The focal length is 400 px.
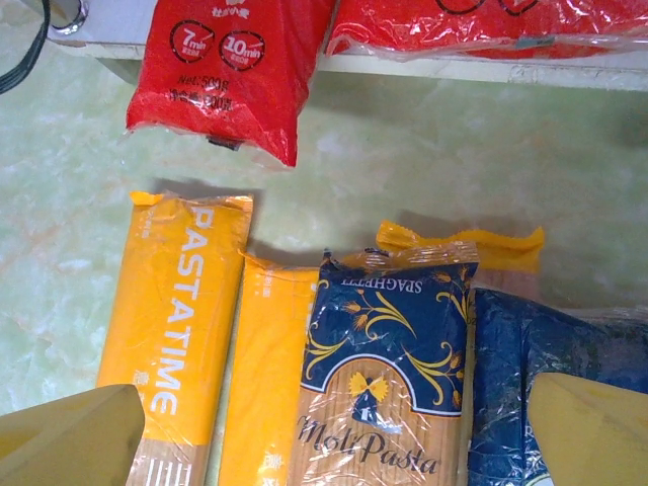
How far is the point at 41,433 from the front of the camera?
69 millimetres

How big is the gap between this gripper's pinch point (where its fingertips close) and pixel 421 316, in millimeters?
102

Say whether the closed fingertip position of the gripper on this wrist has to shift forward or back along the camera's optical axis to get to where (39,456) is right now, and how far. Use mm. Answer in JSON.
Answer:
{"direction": "back", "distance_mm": 29}

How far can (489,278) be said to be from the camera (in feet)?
0.669

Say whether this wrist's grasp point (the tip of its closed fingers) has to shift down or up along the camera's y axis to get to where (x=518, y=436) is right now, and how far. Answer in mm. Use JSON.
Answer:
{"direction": "down", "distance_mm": 44}

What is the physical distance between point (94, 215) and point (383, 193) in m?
0.226

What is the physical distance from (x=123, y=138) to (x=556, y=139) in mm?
312

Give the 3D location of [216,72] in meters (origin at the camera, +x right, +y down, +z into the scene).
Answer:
(-0.048, -0.074, 0.170)

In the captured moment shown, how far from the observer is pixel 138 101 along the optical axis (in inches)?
6.83

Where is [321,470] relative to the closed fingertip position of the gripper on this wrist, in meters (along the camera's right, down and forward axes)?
(-0.004, 0.070, 0.091)

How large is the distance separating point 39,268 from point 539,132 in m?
0.376

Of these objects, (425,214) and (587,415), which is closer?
(587,415)

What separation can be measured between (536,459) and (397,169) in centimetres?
17.2

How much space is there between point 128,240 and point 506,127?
259 mm

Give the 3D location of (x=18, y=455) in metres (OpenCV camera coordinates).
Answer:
(-0.049, 0.034, 0.063)

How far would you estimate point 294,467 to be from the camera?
18.9cm

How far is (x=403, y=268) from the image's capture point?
7.89 inches

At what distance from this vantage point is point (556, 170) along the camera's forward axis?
0.764ft

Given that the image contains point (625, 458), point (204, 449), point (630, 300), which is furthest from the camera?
point (204, 449)

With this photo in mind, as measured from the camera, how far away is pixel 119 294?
26.0 centimetres

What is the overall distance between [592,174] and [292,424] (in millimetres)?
221

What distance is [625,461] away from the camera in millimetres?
64

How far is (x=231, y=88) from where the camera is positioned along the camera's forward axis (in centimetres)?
16.8

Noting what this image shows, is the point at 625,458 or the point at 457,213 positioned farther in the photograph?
the point at 457,213

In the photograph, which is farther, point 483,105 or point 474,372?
point 483,105

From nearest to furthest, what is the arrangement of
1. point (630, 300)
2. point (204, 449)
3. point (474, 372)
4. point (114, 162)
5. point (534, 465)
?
point (534, 465)
point (474, 372)
point (630, 300)
point (204, 449)
point (114, 162)

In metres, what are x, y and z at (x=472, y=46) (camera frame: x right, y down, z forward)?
(0.062, -0.085, 0.168)
